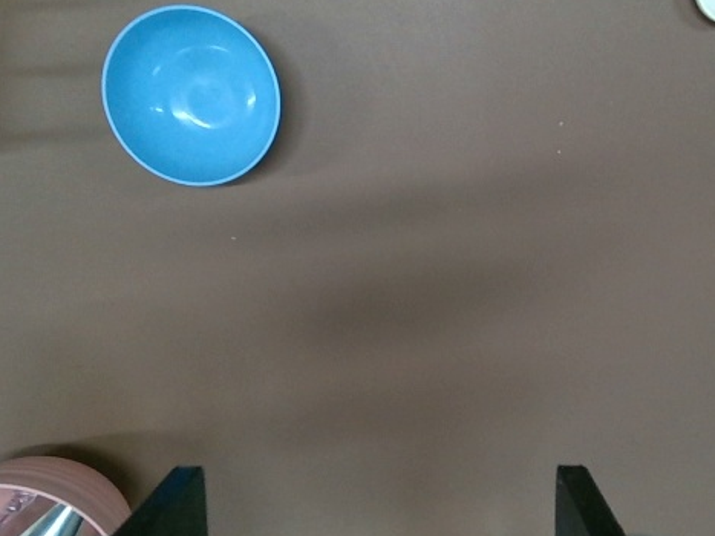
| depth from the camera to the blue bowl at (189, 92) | 49 cm. |
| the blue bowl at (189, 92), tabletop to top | 5 cm. |
